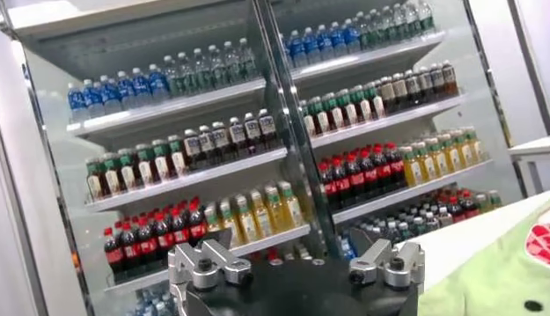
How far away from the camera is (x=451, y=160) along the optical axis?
4.700ft

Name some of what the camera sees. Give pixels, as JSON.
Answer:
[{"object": "shirt", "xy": [512, 279]}]

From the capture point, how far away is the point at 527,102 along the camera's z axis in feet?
7.389

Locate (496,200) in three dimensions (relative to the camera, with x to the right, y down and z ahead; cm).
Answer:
(110.4, 21.0, 143.2)

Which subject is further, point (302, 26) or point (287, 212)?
point (302, 26)

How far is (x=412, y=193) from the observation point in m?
1.361

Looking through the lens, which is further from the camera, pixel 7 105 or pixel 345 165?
pixel 7 105

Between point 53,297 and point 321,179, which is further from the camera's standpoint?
point 53,297

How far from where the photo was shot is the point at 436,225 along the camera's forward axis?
1.370m

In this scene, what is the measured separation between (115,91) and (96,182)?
405 mm

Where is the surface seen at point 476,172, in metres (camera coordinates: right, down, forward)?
(0.995, 0.074, 1.423)

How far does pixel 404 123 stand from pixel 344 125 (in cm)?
55.3

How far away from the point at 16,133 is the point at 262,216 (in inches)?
63.54

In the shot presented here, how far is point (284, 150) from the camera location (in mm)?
1321

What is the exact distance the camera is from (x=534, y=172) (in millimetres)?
1258

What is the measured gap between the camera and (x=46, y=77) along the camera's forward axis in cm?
120.6

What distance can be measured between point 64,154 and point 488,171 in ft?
6.576

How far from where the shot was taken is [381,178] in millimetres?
1389
